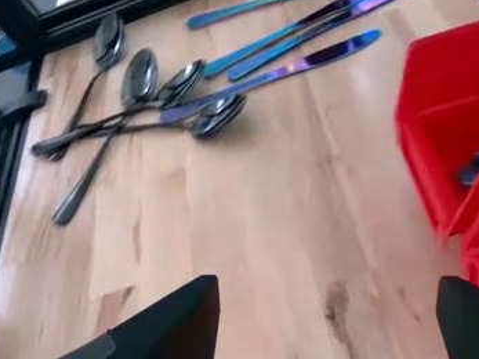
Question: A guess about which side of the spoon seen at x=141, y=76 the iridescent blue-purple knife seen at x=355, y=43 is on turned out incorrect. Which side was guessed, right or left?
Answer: Left.

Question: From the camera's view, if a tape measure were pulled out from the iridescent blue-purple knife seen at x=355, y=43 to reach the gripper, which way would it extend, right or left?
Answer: Left.

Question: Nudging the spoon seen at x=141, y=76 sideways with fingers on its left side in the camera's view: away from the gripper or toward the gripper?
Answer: Toward the gripper.

